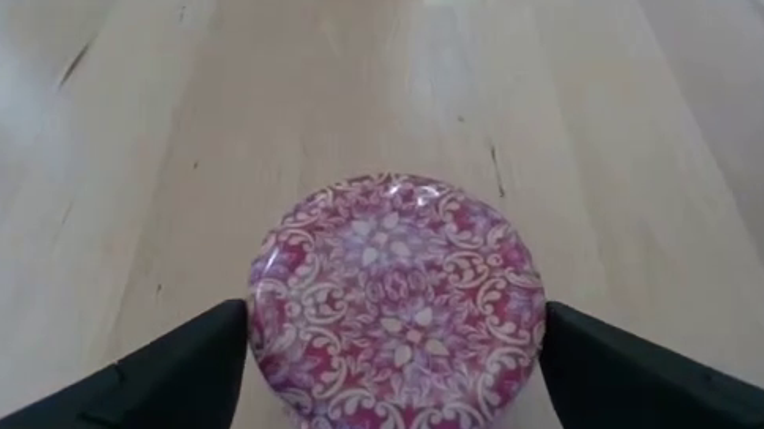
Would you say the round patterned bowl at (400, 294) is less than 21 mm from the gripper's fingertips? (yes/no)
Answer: yes
